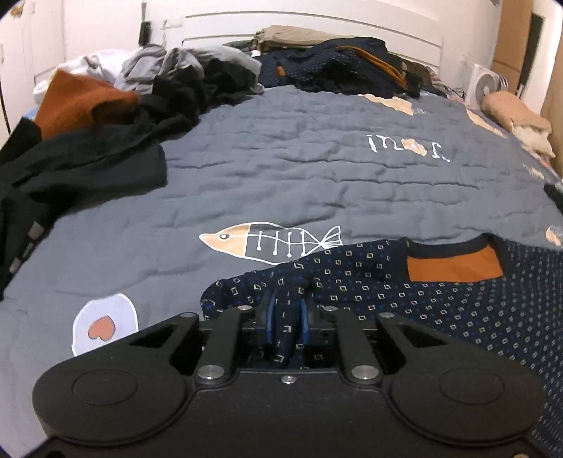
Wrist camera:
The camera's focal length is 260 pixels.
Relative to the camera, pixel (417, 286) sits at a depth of 21 centimeters.
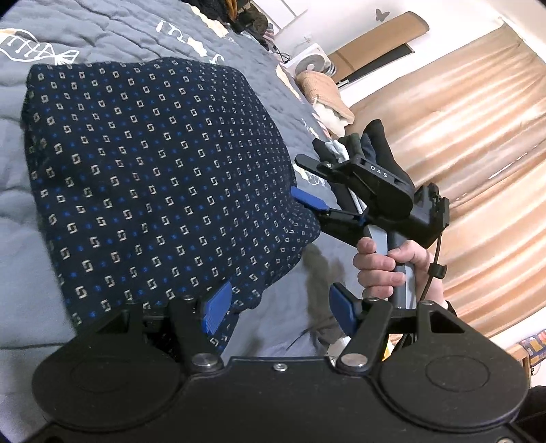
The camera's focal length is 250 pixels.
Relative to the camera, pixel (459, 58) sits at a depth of 125 centimeters.
